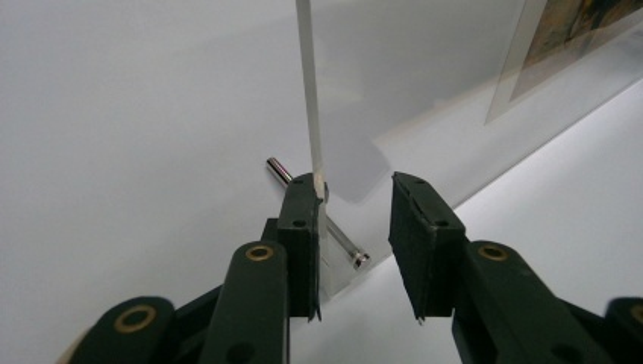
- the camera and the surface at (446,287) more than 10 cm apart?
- No.
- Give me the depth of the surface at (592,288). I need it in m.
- Around 0.155 m.
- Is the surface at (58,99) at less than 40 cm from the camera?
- Yes.
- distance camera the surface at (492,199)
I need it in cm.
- About 17.7 cm from the camera.
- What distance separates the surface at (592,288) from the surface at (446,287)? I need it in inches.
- About 5.1 in apart.
